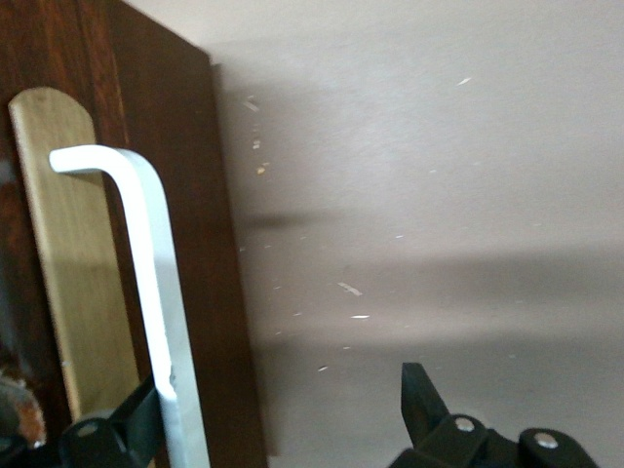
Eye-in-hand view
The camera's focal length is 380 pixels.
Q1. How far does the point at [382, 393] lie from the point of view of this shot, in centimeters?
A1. about 26.8 cm

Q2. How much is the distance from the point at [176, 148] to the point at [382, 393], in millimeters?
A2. about 211 mm

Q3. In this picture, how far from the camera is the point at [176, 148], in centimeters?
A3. about 20.9 cm

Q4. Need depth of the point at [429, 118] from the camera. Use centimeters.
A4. about 23.3 cm

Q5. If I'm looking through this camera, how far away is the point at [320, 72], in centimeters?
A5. about 24.7 cm

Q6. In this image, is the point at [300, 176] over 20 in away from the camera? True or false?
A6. false

